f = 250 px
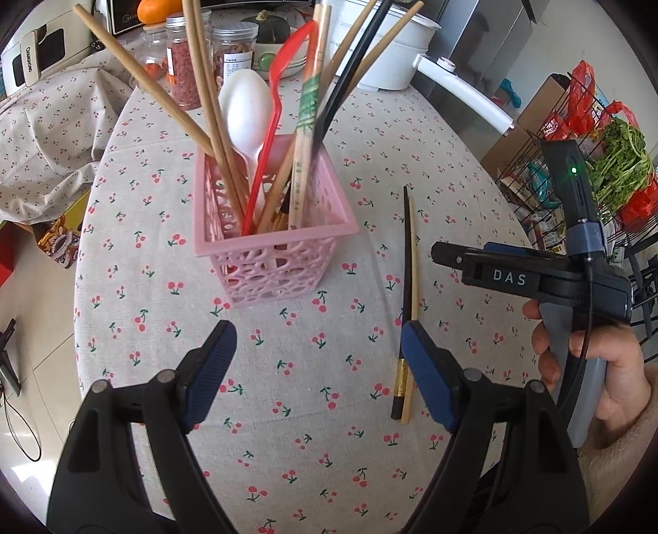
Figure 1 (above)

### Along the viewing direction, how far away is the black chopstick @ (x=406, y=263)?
235 millimetres.

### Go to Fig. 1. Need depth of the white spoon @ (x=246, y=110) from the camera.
116 millimetres.

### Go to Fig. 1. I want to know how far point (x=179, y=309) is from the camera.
176 millimetres.

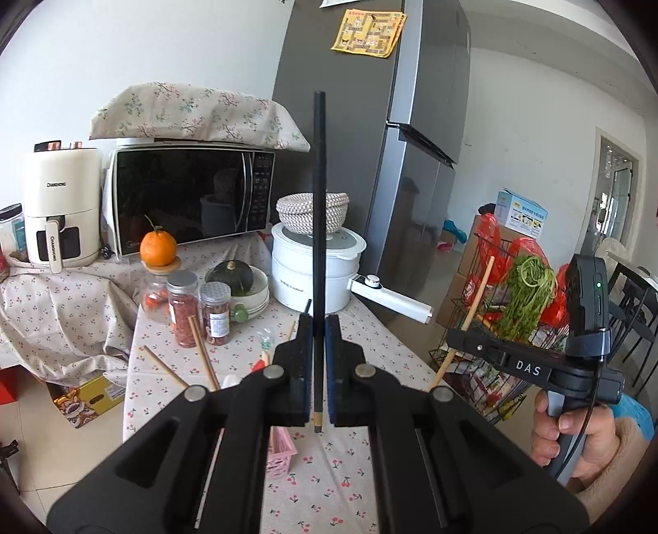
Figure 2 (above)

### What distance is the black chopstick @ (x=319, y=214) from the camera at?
108 millimetres.

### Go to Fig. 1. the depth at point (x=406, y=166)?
307 millimetres.

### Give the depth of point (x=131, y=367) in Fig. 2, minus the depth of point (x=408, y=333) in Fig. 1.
235 millimetres.

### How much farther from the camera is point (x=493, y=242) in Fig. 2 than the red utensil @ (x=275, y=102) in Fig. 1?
380 millimetres.

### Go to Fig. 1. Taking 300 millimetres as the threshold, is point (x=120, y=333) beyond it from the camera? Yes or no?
No.

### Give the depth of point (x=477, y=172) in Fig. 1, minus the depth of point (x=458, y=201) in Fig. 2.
-2156 millimetres.

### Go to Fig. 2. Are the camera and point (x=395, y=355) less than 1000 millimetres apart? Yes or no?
Yes.

